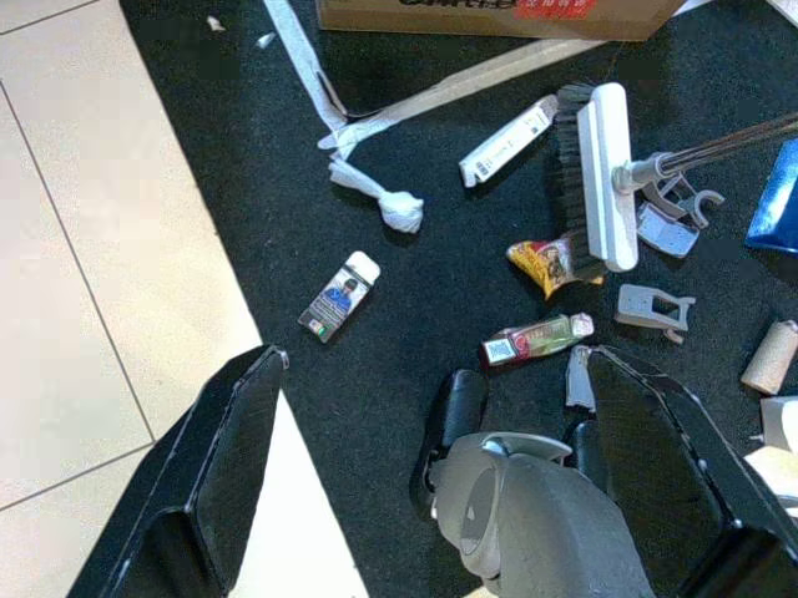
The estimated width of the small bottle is 0.049 m.
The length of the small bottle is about 0.125 m.
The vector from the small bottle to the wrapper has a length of 0.269 m.
